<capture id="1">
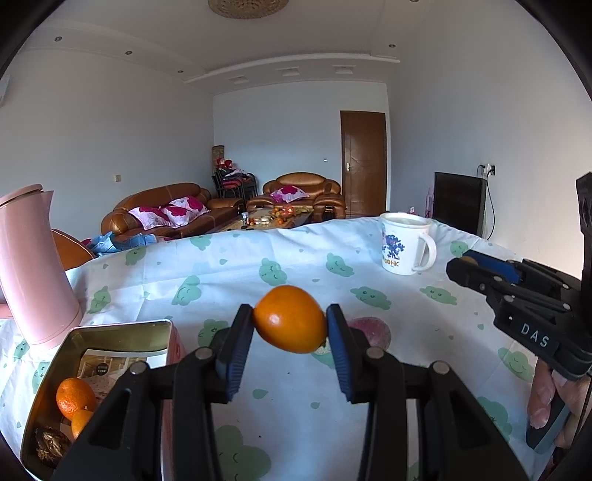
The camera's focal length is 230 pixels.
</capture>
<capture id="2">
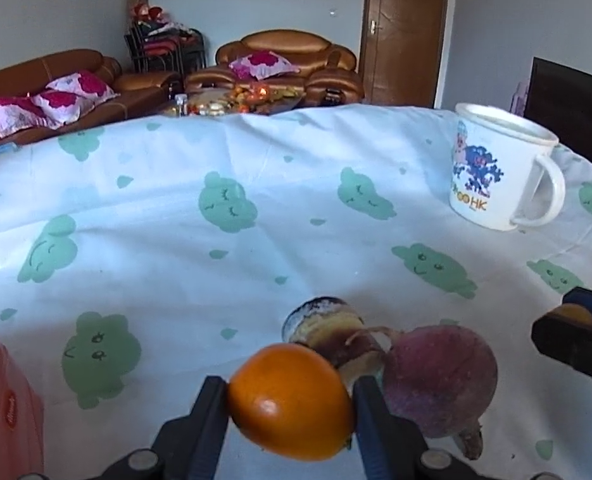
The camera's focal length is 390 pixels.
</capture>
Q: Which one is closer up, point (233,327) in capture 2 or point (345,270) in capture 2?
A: Point (233,327) in capture 2
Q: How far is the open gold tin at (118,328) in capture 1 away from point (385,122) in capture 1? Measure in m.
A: 4.618 m
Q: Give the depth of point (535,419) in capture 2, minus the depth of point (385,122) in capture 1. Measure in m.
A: -3.327 m
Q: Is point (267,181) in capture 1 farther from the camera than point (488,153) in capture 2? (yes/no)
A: Yes
